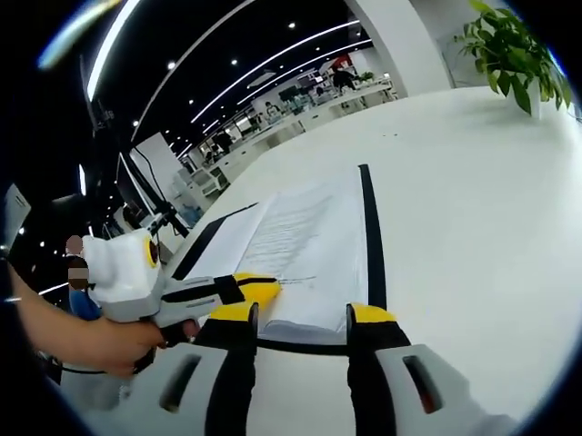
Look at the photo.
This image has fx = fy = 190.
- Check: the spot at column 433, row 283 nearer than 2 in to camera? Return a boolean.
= false
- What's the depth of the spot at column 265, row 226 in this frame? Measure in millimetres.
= 324
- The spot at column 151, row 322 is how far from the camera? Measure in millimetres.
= 111
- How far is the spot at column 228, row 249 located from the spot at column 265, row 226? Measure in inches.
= 3.6
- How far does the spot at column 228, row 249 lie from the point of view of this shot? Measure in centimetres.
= 34.5
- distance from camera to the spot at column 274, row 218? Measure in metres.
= 0.332
